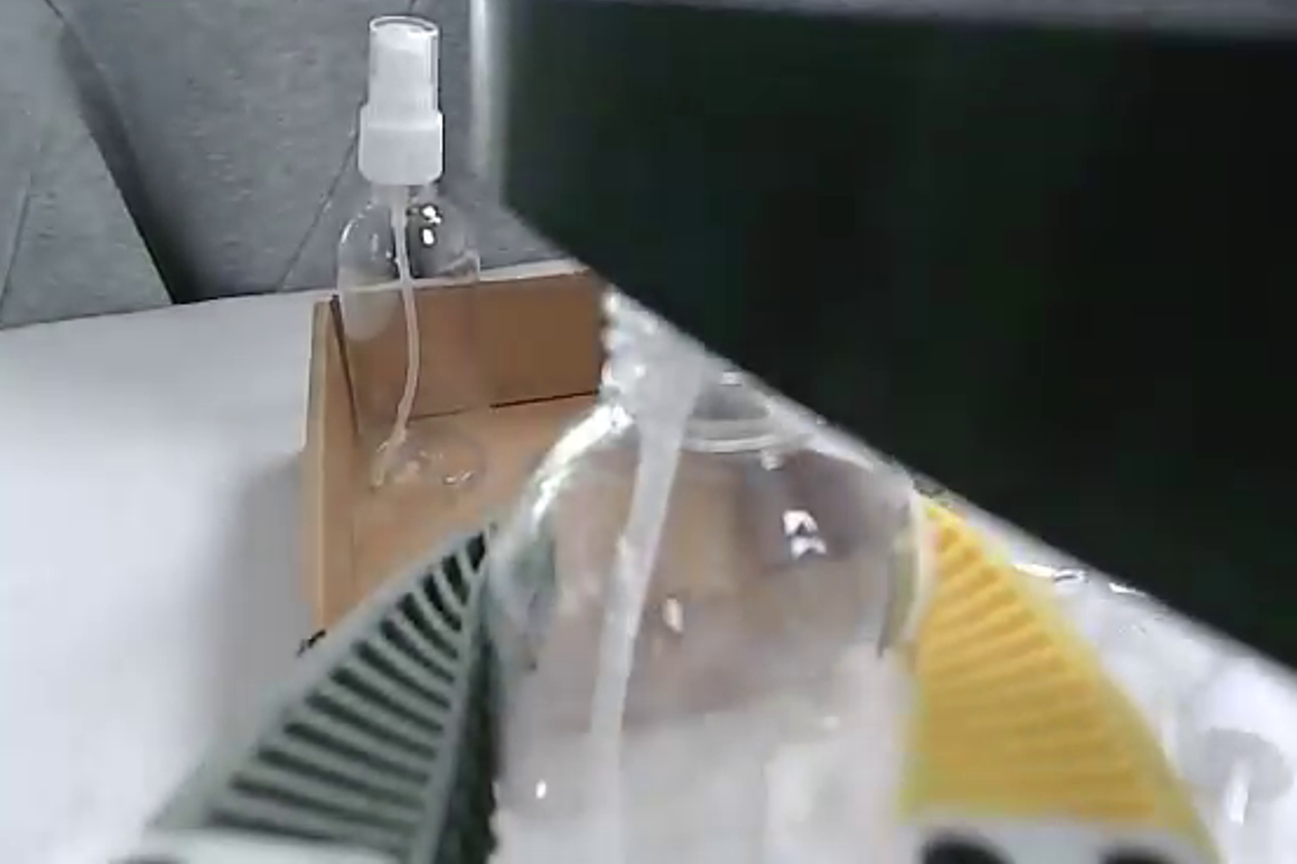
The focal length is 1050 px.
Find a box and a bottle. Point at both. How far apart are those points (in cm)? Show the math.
Box: at (534, 314), depth: about 36.3 cm
Bottle: at (403, 242), depth: about 30.1 cm
Offset across the image: about 3.6 cm
Depth offset = 36.3 - 30.1 = 6.2 cm
Distance = sqrt(offset across the image^2 + depth offset^2) = sqrt(3.6^2 + 6.2^2) = 7.2 cm
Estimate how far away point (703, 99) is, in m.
0.06
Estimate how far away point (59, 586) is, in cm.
30.2
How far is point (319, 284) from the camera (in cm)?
46.4
